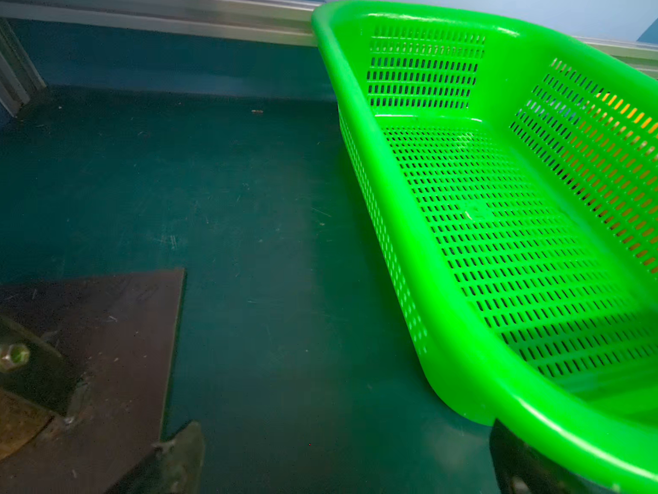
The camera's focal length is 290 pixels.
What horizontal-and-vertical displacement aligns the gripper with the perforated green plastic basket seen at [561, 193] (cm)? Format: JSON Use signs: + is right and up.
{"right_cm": 22.4, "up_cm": 0.4}
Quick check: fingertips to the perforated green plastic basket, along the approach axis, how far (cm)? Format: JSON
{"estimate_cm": 23.2}
